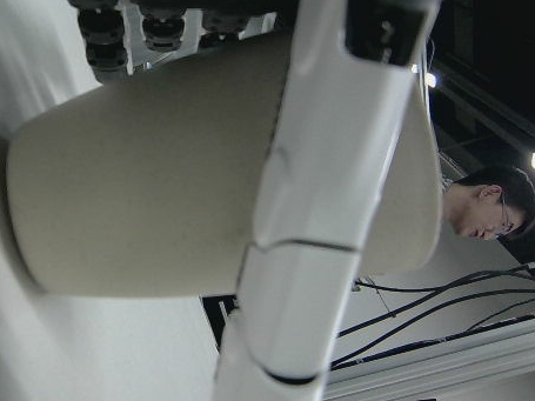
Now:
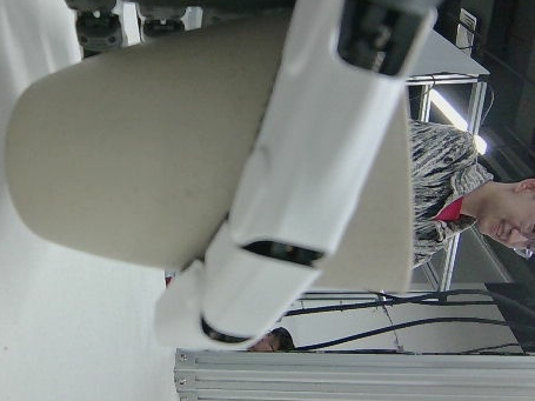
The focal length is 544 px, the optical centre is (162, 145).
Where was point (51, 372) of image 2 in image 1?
out of view
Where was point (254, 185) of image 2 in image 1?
moved
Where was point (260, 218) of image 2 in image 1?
moved
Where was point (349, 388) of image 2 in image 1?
[394, 387]
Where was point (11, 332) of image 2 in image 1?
out of view
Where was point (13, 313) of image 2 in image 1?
out of view
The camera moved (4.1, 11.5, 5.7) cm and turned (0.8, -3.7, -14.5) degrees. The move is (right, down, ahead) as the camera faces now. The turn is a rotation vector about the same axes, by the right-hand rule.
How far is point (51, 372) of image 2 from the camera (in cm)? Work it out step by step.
Match in image 1: out of view, so can't triangulate
Estimated depth ≈ 25.2 cm
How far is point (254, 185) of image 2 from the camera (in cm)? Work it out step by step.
Match in image 1: it moved, so can't triangulate
Estimated depth ≈ 8.7 cm
